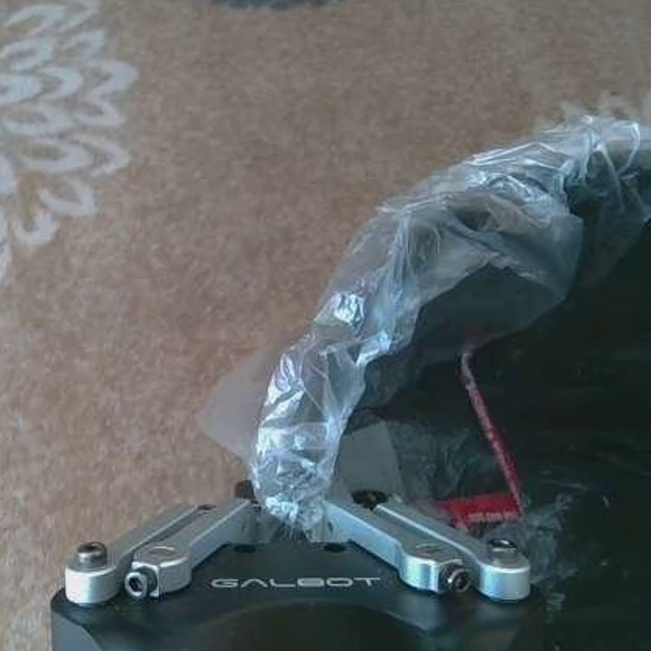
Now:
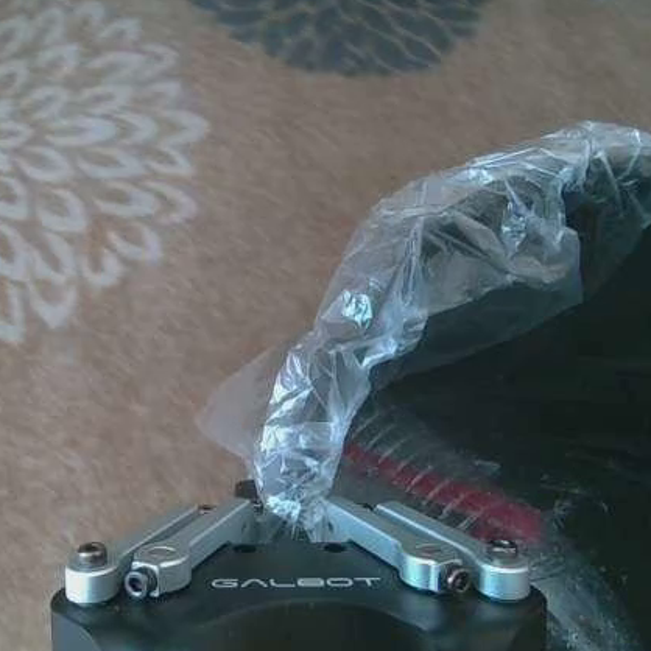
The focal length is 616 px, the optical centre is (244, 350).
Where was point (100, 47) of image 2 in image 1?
[18, 1]
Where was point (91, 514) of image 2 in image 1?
[40, 473]
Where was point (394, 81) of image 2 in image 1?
[328, 10]
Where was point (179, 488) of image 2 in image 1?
[129, 440]
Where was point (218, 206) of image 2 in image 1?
[151, 153]
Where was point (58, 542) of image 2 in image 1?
[8, 504]
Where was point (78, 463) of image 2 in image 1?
[23, 424]
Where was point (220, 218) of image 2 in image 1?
[154, 166]
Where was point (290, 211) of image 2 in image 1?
[226, 151]
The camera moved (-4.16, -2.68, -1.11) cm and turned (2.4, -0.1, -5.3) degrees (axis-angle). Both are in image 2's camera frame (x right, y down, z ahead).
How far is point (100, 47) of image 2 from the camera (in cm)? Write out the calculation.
In image 1: (18, 1)
Lens distortion: small
With the camera's turn undone = (18, 1) rotated by (-2.4, 0.1, 5.3) degrees = (56, 16)
Shift in x = 56 - 100 = -44 px
Pixels from centre = 56 - 244 = -188 px
Depth = (focal length * move right - pixels from centre * move ahead) / shift = (616 * (-4.16) - (-188) * (-1.11)) / (-44) = (-2562.56 - 208.68) / (-44) = -2771.24 / (-44) = 63.0 cm
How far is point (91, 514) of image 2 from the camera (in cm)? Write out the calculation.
In image 1: (40, 473)
Lens distortion: small
With the camera's turn undone = (40, 473) rotated by (-2.4, 0.1, 5.3) degrees = (28, 480)
Shift in x = 28 - 91 = -63 px
Pixels from centre = 28 - 244 = -216 px
Depth = (focal length * move right - pixels from centre * move ahead) / shift = (616 * (-4.16) - (-216) * (-1.11)) / (-63) = (-2562.56 - 239.76) / (-63) = -2802.32 / (-63) = 44.5 cm
